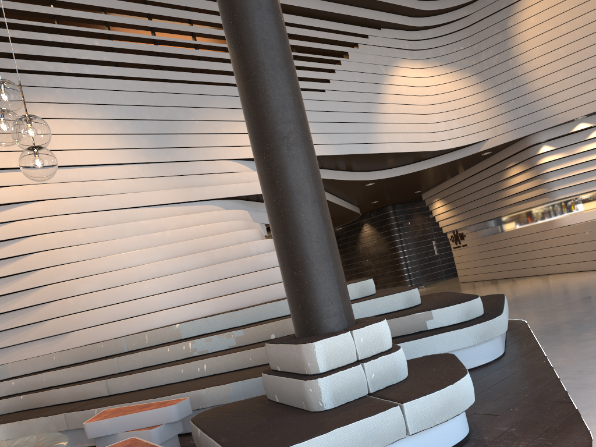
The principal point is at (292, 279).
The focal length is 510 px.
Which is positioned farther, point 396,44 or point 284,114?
point 396,44

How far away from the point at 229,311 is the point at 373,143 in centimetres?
493

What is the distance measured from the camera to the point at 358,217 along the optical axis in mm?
16693

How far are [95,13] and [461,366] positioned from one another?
597 cm

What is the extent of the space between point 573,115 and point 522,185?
1849mm

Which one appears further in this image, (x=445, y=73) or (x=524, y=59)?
(x=445, y=73)

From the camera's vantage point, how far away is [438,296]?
5.43m

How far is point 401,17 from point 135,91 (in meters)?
5.63

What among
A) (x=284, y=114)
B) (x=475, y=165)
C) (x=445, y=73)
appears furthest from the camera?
(x=475, y=165)

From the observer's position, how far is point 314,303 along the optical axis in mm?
2967

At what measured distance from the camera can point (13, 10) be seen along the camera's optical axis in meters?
5.68

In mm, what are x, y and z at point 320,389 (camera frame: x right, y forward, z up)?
(149, 2648, -571)

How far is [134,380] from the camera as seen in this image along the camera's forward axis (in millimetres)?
4916

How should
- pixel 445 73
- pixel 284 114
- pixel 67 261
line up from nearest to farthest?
pixel 284 114, pixel 67 261, pixel 445 73

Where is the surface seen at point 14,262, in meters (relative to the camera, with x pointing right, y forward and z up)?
(-2.91, 5.38, 0.18)

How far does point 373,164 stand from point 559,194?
3663 mm

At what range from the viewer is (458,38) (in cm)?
987

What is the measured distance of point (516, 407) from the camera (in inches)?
122

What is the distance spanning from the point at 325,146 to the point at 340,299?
554 centimetres

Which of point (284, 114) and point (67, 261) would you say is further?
point (67, 261)

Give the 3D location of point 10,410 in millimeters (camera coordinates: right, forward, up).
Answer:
(-3006, 5472, -1397)

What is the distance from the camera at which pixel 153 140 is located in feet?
20.8

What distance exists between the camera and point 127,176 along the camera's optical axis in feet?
20.0
